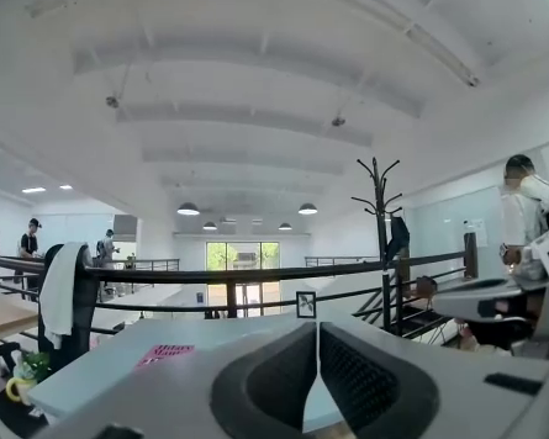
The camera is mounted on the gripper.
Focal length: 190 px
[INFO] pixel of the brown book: brown book not visible
